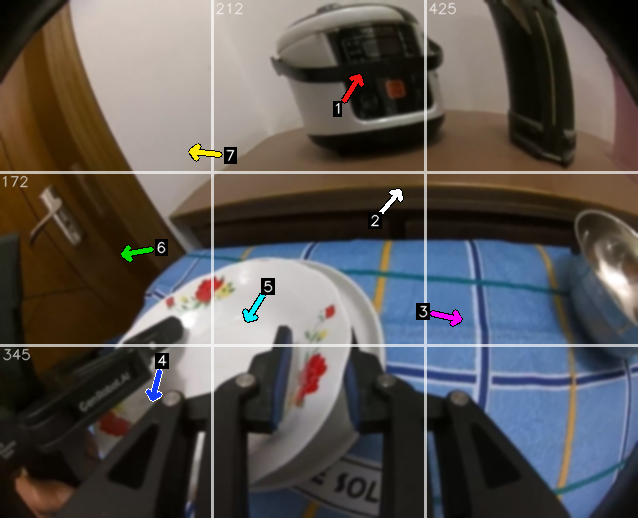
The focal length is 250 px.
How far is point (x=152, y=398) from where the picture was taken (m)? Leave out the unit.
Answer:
0.13
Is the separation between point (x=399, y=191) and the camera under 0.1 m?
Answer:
No
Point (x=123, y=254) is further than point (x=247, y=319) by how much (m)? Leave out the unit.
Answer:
0.23
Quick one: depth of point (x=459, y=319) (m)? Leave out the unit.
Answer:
0.14
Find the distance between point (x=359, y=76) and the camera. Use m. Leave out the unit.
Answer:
0.19
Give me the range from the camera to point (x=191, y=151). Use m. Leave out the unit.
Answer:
0.40
